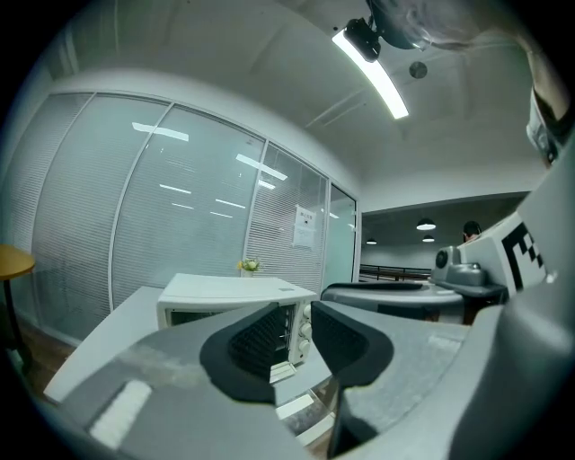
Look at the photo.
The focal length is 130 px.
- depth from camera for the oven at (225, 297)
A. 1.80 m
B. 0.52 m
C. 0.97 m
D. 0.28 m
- D
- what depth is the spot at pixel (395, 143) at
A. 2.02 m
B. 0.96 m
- A
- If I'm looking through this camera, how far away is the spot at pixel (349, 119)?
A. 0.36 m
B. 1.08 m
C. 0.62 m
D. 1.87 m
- D
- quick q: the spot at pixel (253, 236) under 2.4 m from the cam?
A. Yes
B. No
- A
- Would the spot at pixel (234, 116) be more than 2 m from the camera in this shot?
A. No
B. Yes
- A
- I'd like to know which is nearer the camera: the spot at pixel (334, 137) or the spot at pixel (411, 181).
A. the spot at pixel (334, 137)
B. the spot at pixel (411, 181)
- B
